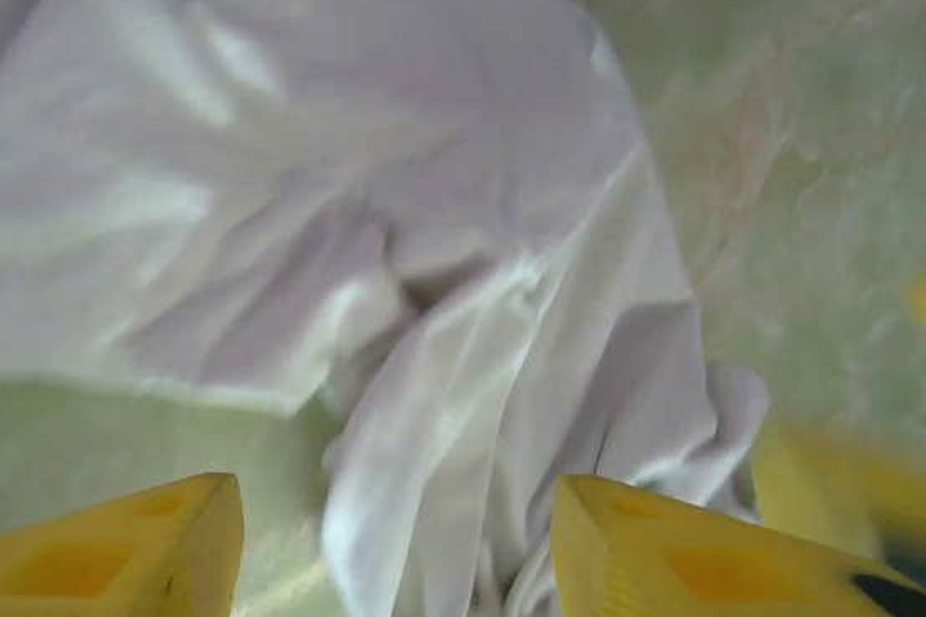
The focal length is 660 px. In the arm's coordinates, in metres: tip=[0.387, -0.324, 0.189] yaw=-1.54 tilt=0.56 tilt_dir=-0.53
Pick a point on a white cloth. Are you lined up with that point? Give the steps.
White cloth: at (305, 142)
Spot straight below the gripper: (269, 323)
Offset right in the image: about 0.017 m
Offset up in the image: about 0.068 m
Image right, in the arm's axes = (cos(yaw), sin(yaw)) = (cos(-1.54), sin(-1.54)) = (0.031, -1.000)
Image up, in the arm's axes = (-sin(yaw), cos(yaw)) = (1.000, 0.031)
Move = offset right * image right + offset up * image up = 0.017 * (0.031, -1.000) + 0.068 * (1.000, 0.031) = (0.069, -0.015) m
New position = tip + move = (0.387, -0.324) + (0.069, -0.015) = (0.456, -0.339) m
Distance to move = sqrt(0.069^2 + (-0.015)^2) = 0.071 m
Lined up (within 0.02 m)? 0.071 >= 0.02, so no
